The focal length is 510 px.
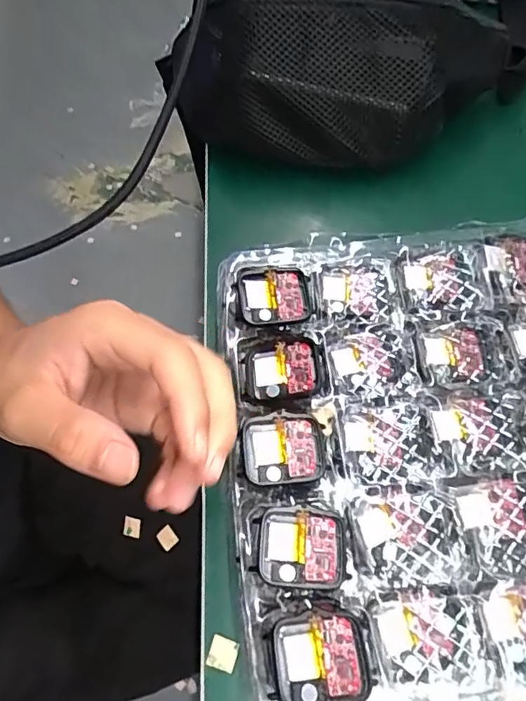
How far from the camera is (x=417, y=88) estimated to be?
1.214 ft

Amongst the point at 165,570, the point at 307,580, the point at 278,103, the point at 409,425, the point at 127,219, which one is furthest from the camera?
the point at 127,219

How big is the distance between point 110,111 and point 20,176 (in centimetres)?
30.2

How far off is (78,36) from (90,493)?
4.615 ft

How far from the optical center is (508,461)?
0.272m

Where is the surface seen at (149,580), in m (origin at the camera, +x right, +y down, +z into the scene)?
(-0.094, 0.190, 0.421)

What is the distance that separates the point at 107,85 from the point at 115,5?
0.673 ft

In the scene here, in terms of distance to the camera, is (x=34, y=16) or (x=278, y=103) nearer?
(x=278, y=103)

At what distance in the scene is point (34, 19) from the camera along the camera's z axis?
1.364 meters

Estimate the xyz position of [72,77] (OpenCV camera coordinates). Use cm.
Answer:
(-52.1, -74.7, 139.5)

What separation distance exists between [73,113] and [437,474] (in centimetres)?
147.4

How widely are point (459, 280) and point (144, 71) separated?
1.345m

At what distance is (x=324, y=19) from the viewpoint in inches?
13.95

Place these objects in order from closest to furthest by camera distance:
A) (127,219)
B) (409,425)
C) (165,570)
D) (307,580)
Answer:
(307,580) → (409,425) → (165,570) → (127,219)

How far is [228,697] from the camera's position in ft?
0.918

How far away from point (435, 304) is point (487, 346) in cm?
3.9

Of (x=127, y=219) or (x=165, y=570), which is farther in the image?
(x=127, y=219)

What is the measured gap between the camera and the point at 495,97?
42.9 centimetres

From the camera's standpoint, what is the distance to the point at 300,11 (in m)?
0.357

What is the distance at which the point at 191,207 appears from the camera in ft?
4.210

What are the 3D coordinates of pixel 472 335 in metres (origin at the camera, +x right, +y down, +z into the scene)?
(0.127, -0.009, 0.309)

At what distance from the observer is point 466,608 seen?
0.250 metres

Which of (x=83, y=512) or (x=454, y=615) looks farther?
(x=83, y=512)
